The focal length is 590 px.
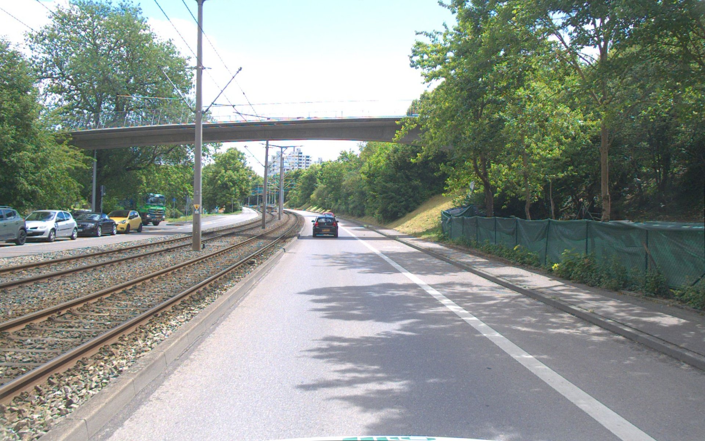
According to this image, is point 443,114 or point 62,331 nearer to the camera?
point 62,331

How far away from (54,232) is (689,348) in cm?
2809

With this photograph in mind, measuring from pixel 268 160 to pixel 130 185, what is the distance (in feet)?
39.9

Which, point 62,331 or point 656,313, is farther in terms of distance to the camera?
point 656,313

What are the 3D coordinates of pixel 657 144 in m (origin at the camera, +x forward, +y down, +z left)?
(27.72, -3.24, -13.97)

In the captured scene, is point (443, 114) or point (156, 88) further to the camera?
point (156, 88)

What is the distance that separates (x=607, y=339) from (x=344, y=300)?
486 centimetres

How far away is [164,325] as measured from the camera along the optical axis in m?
8.83

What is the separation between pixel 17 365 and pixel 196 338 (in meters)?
1.95

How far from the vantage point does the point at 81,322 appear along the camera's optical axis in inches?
363

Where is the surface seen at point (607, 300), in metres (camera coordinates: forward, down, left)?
(10.76, 1.44, -4.52)

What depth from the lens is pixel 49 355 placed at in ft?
23.1

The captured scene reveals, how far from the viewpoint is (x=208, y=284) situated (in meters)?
13.3

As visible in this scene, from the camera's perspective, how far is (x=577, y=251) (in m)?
14.8

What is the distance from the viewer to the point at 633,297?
36.4ft

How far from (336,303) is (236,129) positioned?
101 ft

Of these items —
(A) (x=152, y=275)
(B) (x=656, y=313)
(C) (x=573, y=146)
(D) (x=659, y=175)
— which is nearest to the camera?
(B) (x=656, y=313)

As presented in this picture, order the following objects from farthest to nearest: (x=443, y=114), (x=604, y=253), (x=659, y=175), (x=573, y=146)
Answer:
(x=659, y=175) > (x=573, y=146) > (x=443, y=114) > (x=604, y=253)

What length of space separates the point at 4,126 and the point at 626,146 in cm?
3352

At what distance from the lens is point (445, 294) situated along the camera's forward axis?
485 inches

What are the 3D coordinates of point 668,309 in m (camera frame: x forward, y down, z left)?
(9.57, 1.42, -5.00)

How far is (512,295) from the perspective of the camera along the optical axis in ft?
40.3

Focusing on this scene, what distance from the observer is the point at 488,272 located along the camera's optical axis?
16183mm
